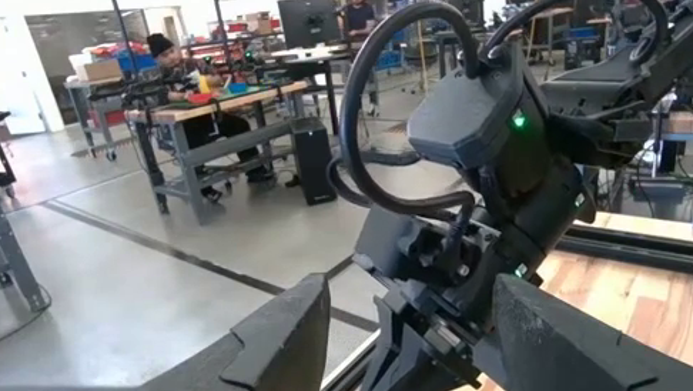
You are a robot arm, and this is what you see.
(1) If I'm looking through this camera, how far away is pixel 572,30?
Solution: 228.2 inches
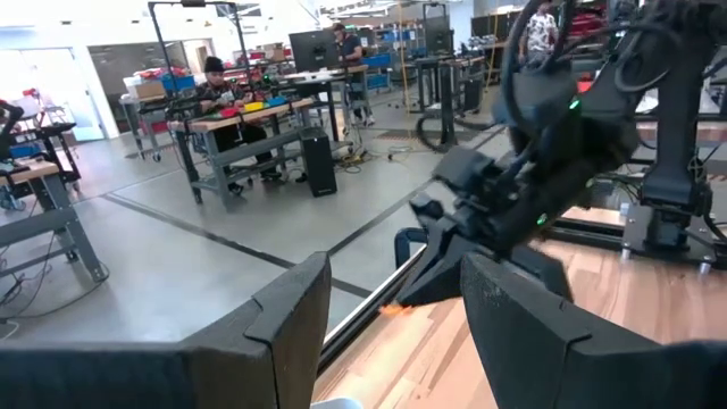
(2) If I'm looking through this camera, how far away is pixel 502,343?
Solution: 3.2 inches
